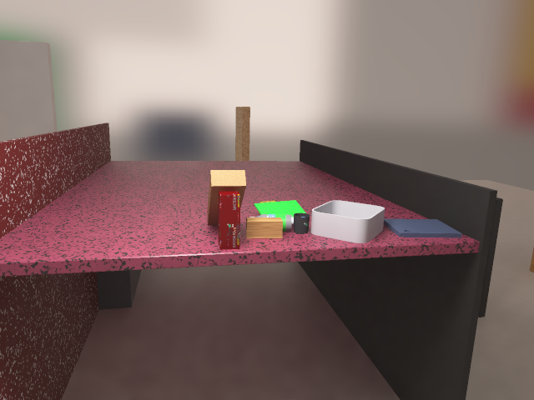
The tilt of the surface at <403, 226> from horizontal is 1 deg.
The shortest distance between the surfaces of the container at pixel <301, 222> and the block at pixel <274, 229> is 0.041 metres.
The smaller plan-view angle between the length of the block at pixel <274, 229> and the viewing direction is 85 deg.
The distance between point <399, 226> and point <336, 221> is 0.211 metres.
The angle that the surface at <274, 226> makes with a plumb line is 1 deg.
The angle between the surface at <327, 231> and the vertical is 0 deg.
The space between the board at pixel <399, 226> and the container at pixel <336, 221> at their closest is 0.022 metres.
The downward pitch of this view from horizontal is 12 deg.
